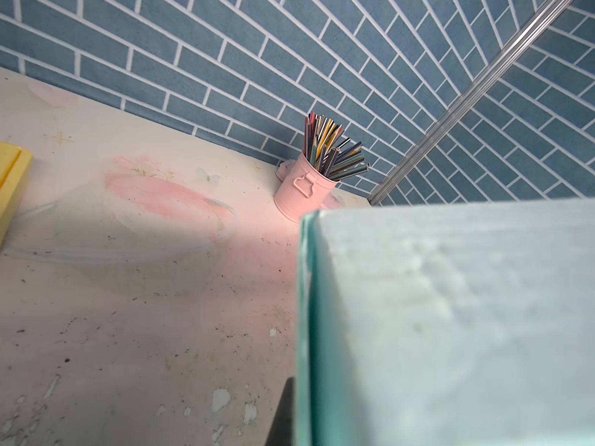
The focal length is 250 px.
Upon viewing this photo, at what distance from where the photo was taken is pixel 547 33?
0.66m

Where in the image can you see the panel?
[498,327]

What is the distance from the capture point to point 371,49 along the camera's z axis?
572 mm

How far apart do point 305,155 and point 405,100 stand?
405mm

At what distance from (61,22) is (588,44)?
1.03 meters

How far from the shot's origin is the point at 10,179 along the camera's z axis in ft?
0.79

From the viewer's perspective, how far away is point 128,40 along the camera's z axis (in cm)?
43.1

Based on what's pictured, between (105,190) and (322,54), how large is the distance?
0.46m

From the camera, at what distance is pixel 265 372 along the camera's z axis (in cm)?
29.2

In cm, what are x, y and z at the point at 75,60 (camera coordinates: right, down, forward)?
(-34.8, -23.8, 42.7)

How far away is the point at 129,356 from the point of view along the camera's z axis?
23.3cm

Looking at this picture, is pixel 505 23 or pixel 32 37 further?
pixel 505 23

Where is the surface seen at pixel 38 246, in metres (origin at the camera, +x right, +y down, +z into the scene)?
(-0.257, 0.023, 0.255)

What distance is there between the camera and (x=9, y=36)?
1.274ft

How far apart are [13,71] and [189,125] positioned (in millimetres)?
246

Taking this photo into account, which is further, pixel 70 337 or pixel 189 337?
pixel 189 337

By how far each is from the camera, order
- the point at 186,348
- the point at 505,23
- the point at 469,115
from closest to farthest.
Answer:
the point at 186,348
the point at 505,23
the point at 469,115

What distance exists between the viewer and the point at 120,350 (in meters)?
0.23
